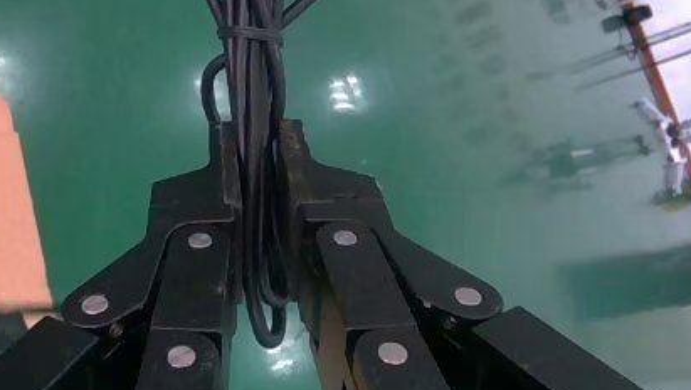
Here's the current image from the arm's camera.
Prompt: Along the viewing direction, how far away is the point at (227, 212)?
[A] 20.0 cm [B] 7.5 cm [C] 12.2 cm [D] 4.6 cm
Response: [C]

Prompt: How far into the scene is the point at (66, 202), counting from the camera?
[A] 61.9 cm [B] 131.2 cm
Response: [A]

Prompt: What's the depth to the point at (367, 328)?
[A] 9.7 cm [B] 15.7 cm [C] 6.0 cm
Response: [A]

Prompt: What is the distance between the camera and the point at (480, 362)?
[A] 22.0 cm [B] 10.1 cm
Response: [B]

Prompt: how much further is the point at (7, 328) than the point at (505, 387) from the cam
[A] 96.2 cm [B] 61.8 cm [C] 25.4 cm [D] 39.6 cm
Response: [D]

Prompt: Give the depth of the point at (69, 365) relative to the camera.
[A] 15.7 cm [B] 8.6 cm [C] 28.6 cm
Response: [B]

Prompt: I want to know how far the point at (66, 202) is from the point at (480, 362).
[A] 115.0 cm [B] 58.1 cm
Response: [B]

